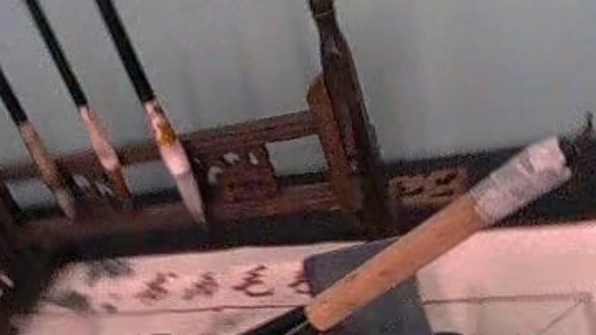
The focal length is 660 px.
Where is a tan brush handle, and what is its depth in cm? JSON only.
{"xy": [537, 171], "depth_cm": 20.9}
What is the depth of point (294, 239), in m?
0.426
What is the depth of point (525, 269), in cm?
34.2
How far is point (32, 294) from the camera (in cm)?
44.6
